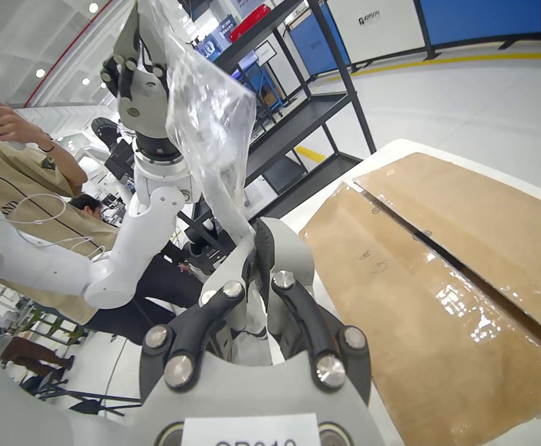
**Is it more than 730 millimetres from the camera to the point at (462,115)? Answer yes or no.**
yes

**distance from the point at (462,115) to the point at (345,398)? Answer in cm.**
187.0 centimetres

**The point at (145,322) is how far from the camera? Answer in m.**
0.722 metres

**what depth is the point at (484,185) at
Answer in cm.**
22.4 centimetres

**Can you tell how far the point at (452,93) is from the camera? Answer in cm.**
138.4 centimetres

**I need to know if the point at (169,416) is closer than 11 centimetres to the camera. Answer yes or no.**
yes

